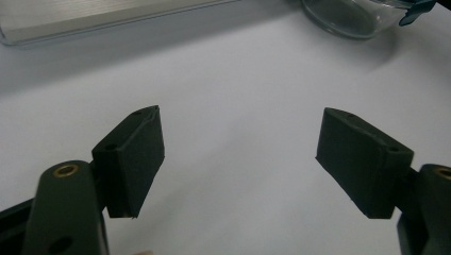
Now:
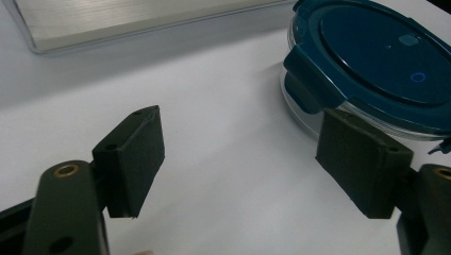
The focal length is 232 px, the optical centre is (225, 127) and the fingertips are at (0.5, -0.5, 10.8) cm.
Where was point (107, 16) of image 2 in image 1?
[86, 5]
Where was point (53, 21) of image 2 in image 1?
[24, 10]
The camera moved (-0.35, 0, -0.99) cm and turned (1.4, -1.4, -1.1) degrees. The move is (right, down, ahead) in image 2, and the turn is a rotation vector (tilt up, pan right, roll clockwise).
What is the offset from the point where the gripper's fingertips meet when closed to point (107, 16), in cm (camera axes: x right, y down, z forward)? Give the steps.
Match in image 1: (86, 5)
Lens distortion: small
Without the rotation = (86, 5) rotated by (-1.4, 1.4, 1.1) degrees = (97, 11)
Shift in x = 97 − 107 = -10 px
Pixels from centre = 97 − 225 = -128 px
Depth = (focal length × move right − pixels from centre × move ahead) / shift = (232 × (-0.35) − (-128) × (-0.99)) / (-10) = (-81.2 − 126.72) / (-10) = -207.92 / (-10) = 20.8 cm
Right of the camera ≈ -10.7 cm
Down from the camera ≈ -10.1 cm
From the fingertips = (right, down, depth) − fingertips = (-10.7, -10.1, 20.8) − (0.5, -0.5, 10.8) = (-11.2, -9.6, 10.0) cm
Between the fingers? no
